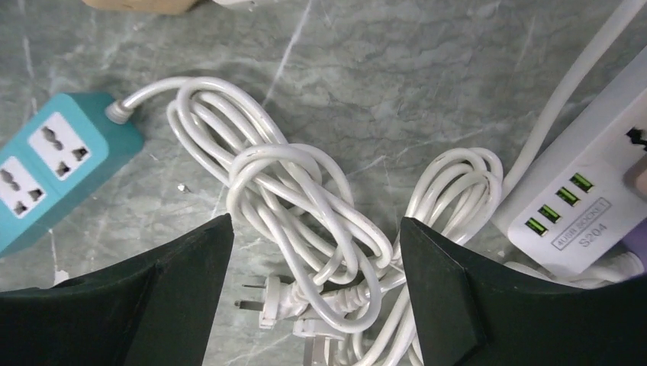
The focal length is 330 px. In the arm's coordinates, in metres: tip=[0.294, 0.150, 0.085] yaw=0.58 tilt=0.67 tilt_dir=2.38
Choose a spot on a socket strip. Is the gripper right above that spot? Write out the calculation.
Socket strip: at (579, 191)
Going straight down, the gripper lands at: (331, 199)
Gap right in the image: about 0.130 m
Gap up in the image: about 0.008 m
Image right, in the arm's axes = (cos(yaw), sin(yaw)) = (cos(0.58), sin(0.58)) = (0.836, 0.548)
Image up, in the arm's axes = (-sin(yaw), cos(yaw)) = (-0.548, 0.836)
Move = gap right * image right + gap up * image up = 0.130 * (0.836, 0.548) + 0.008 * (-0.548, 0.836) = (0.104, 0.078) m
Target = tip + move = (0.294, 0.150) + (0.104, 0.078) = (0.398, 0.228) m
Length of the move = sqrt(0.104^2 + 0.078^2) = 0.130 m
Lined up (within 0.02 m)? 0.130 >= 0.02, so no
